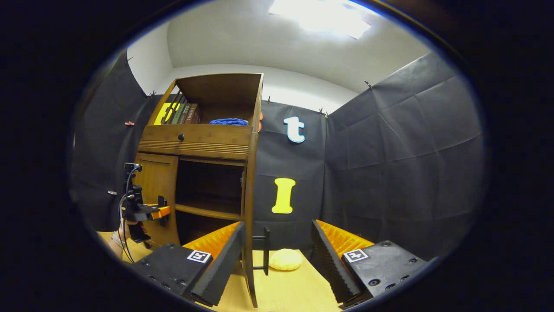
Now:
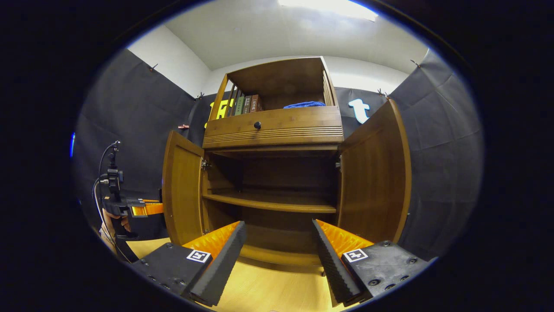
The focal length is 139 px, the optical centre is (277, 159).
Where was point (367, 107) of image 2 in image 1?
[301, 125]
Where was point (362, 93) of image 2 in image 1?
[301, 111]
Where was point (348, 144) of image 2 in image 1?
[246, 163]
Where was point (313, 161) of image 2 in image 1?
[235, 173]
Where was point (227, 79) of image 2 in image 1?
[174, 84]
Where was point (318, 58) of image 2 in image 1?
[259, 75]
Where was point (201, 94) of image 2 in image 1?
[153, 93]
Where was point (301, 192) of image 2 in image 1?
[223, 200]
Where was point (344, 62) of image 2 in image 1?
[298, 78]
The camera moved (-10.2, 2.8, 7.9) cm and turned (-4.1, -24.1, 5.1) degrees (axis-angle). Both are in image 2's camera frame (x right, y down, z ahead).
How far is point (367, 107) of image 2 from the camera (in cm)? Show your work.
Match in image 1: (301, 125)
Lens distortion: too large to triangulate
Estimated depth ≈ 94.1 cm
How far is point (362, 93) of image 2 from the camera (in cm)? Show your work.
Match in image 1: (301, 111)
Lens distortion: too large to triangulate
Estimated depth ≈ 99.8 cm
